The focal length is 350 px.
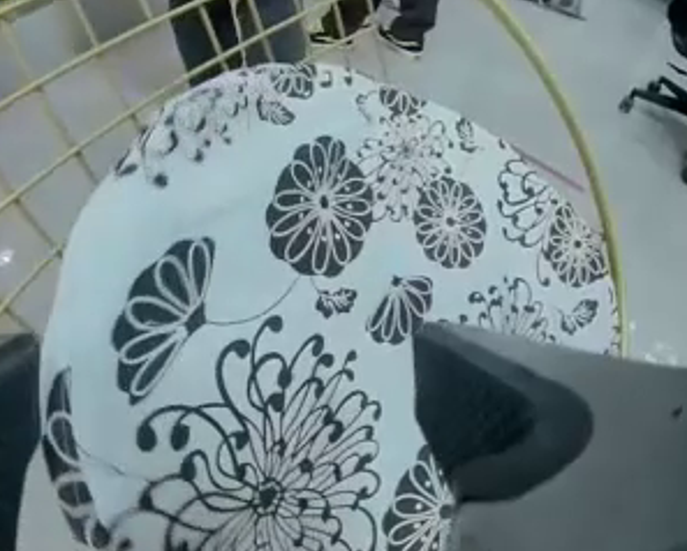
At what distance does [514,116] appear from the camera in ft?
3.603

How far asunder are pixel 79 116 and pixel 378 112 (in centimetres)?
116.6

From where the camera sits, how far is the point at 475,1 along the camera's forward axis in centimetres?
152.9

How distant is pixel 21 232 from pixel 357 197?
3.137 feet

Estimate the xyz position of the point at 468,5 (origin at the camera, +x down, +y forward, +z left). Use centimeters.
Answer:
(-130.8, 149.0, -74.8)

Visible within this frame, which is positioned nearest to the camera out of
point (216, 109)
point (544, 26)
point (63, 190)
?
point (216, 109)

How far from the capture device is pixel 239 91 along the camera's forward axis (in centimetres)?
18.5

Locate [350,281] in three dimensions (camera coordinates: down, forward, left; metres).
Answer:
(0.004, 0.229, -0.004)

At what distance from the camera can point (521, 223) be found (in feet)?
1.008

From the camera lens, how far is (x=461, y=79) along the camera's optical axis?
1159 millimetres

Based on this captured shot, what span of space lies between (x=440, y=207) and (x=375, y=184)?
0.065m

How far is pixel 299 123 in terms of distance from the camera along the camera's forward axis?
216mm

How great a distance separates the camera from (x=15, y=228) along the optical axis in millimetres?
684

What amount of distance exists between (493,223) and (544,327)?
0.094 m

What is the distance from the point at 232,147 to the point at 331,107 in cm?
9.6

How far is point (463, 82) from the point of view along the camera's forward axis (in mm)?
1152

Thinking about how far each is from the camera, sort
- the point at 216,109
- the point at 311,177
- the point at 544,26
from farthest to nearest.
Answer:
the point at 544,26, the point at 311,177, the point at 216,109

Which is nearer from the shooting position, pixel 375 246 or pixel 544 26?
pixel 375 246

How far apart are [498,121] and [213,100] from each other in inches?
45.05

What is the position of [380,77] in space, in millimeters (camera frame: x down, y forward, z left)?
(-672, 1114, -162)

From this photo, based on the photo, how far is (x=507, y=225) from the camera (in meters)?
0.305

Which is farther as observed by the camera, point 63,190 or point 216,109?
point 63,190

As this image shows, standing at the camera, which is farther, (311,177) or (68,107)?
(68,107)
